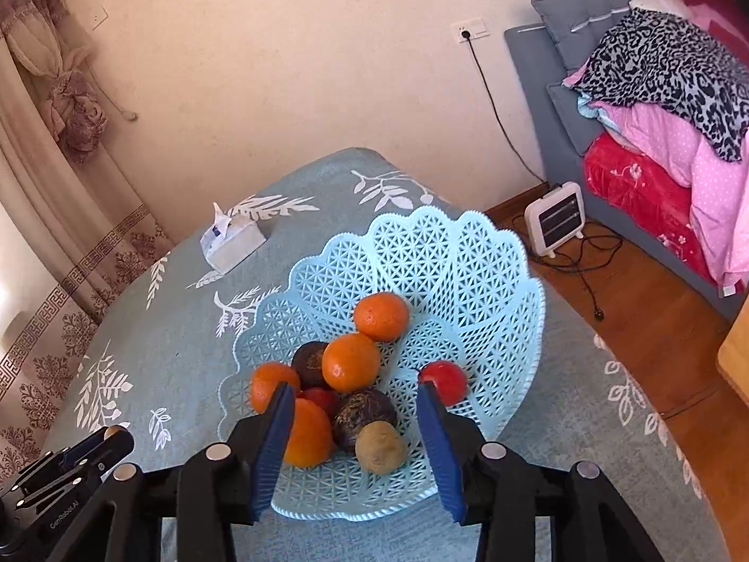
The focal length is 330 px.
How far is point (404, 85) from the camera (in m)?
1.054
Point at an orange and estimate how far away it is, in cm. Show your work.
Position in the image: (351, 357)
Opposite edges: (322, 371), (379, 352)
Apparent size = √((379 − 322)² + (371 − 352)²) = 60 px
Actual size ≈ 3.8 cm
Depth = focal length × actual size / apparent size = 330 × 3.8 / 60 = 20.9 cm
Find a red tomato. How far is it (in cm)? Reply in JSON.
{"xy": [446, 376], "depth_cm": 16.9}
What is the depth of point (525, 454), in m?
0.133
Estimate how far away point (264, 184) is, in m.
1.193
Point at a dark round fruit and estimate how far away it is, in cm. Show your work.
Position in the image: (363, 407)
Opposite edges: (333, 434), (389, 399)
Apparent size = √((389 − 333)² + (434 − 399)²) = 66 px
Actual size ≈ 3.9 cm
Depth = focal length × actual size / apparent size = 330 × 3.9 / 66 = 19.5 cm
